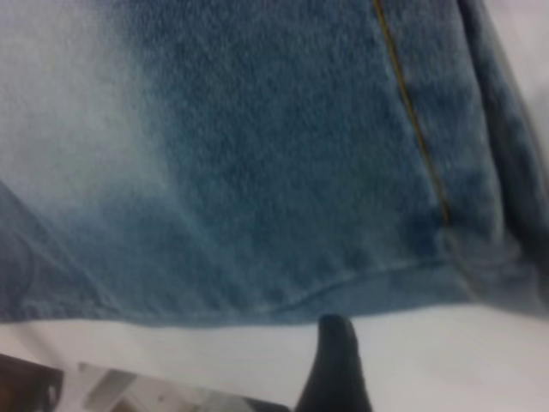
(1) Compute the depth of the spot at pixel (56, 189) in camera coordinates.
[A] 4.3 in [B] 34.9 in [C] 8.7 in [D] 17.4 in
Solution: [C]
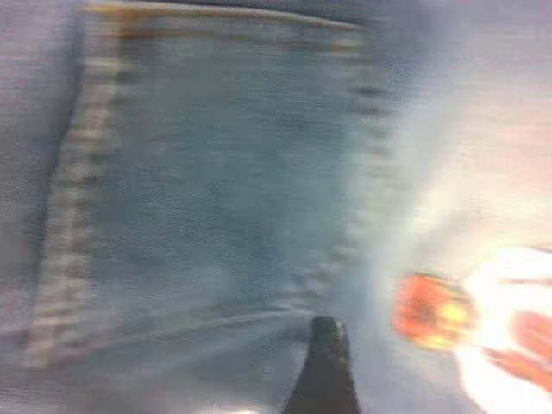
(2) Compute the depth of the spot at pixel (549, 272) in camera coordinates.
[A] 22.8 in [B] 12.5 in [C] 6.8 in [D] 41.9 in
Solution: [C]
